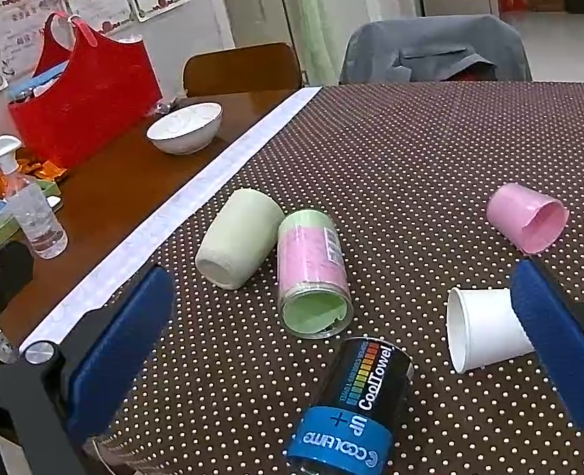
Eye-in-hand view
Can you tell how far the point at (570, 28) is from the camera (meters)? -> About 2.904 m
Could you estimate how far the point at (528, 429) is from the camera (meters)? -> About 0.269 m
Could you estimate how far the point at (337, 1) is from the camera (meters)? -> About 2.235 m
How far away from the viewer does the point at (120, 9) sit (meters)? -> About 1.174 m
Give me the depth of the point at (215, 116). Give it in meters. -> About 0.811 m
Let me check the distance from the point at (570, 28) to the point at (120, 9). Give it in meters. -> About 3.758 m
